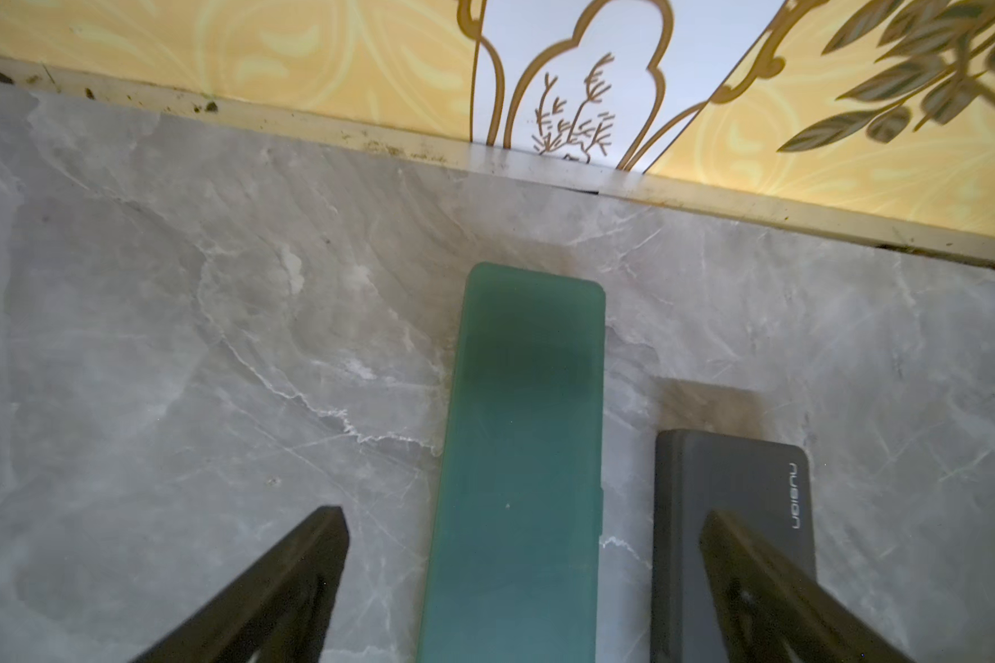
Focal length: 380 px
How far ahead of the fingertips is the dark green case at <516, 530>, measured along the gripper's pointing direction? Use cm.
3.8
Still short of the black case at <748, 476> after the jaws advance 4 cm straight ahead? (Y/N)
Y
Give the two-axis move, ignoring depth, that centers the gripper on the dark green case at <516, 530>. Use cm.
left by 0.1 / down by 5.5
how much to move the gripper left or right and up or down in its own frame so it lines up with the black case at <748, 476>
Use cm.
right by 10.8 / down by 5.5
